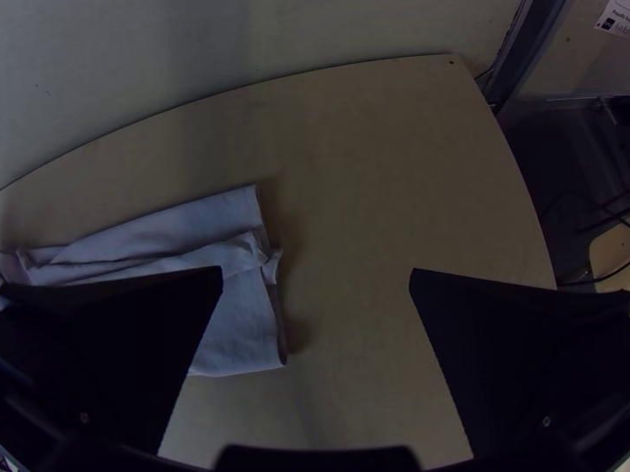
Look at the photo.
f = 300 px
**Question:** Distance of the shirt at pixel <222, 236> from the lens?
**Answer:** The estimated depth of the shirt at pixel <222, 236> from the camera is 32.2cm.

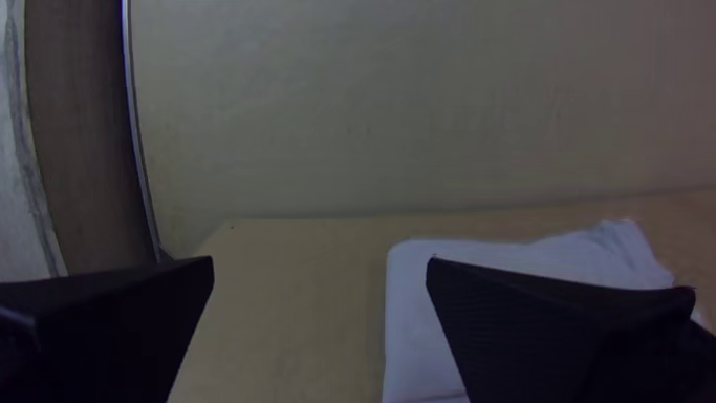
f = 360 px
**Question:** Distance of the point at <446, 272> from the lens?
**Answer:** The estimated depth of the point at <446, 272> from the camera is 9.6cm.

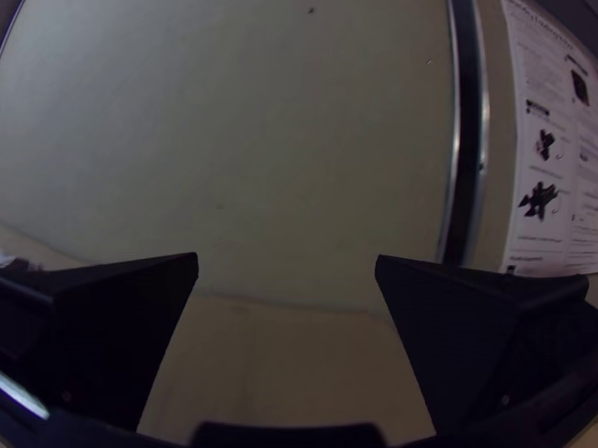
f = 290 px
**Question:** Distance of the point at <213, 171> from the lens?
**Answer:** The estimated depth of the point at <213, 171> from the camera is 55.5cm.

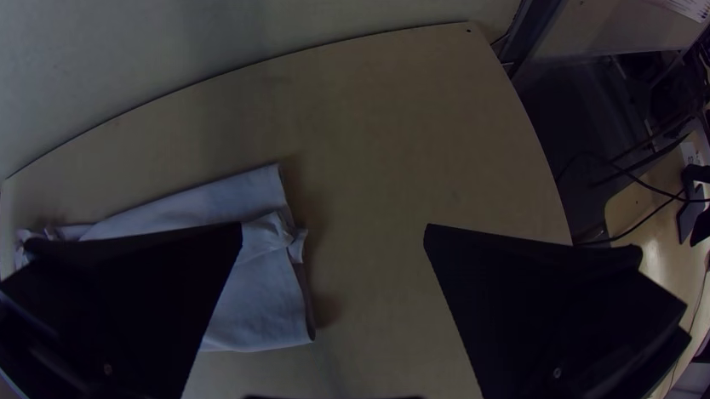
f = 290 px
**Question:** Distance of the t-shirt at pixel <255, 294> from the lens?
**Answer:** The estimated depth of the t-shirt at pixel <255, 294> from the camera is 29.7cm.

